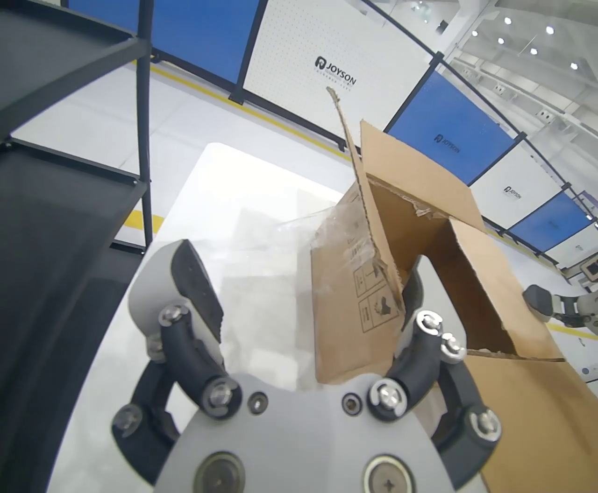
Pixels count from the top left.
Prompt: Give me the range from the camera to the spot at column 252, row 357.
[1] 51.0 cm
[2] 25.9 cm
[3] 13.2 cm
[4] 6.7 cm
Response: [2] 25.9 cm

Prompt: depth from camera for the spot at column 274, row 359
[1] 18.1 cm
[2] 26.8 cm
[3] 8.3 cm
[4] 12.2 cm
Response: [2] 26.8 cm

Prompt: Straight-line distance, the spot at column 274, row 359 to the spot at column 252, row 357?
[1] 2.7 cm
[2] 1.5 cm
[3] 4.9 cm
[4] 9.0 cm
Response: [1] 2.7 cm

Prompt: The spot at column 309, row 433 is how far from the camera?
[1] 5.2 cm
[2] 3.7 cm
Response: [1] 5.2 cm

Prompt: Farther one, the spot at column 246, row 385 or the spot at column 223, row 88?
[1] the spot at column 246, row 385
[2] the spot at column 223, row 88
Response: [2] the spot at column 223, row 88

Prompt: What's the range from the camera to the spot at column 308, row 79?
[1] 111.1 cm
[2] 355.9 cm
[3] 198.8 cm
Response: [3] 198.8 cm

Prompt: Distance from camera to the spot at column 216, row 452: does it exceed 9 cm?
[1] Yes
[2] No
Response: [2] No

